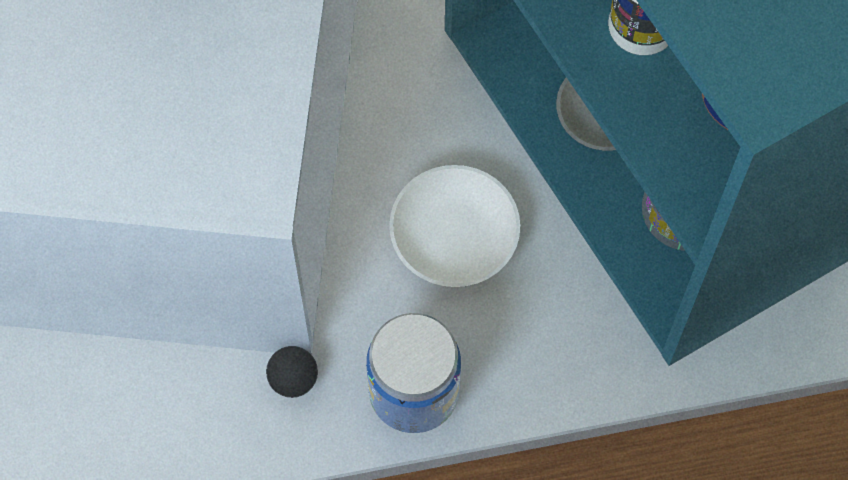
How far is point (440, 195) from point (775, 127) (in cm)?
46.8

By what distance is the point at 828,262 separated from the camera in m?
1.51

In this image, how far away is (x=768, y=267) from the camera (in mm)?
1409

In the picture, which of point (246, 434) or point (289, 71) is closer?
point (289, 71)

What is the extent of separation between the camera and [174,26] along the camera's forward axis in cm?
133.8

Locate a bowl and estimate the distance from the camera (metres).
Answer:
[454,226], 1.555 metres

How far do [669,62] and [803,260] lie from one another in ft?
0.64

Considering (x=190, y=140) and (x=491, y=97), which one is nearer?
(x=190, y=140)

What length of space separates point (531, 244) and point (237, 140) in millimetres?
332

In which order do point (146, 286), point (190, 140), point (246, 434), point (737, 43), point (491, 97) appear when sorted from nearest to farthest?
point (737, 43) → point (190, 140) → point (146, 286) → point (246, 434) → point (491, 97)

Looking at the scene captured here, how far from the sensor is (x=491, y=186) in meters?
1.55

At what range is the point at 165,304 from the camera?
143.7cm

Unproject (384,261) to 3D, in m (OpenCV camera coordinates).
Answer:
(-0.031, 0.017, 1.549)

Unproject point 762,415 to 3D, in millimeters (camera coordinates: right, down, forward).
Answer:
(374, 194, 2149)

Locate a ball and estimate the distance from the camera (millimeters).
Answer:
(292, 371), 1476 millimeters

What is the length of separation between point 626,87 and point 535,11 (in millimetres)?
87

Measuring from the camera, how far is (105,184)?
1.30m

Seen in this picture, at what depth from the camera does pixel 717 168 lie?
53.02 inches

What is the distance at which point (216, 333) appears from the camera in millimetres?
1491
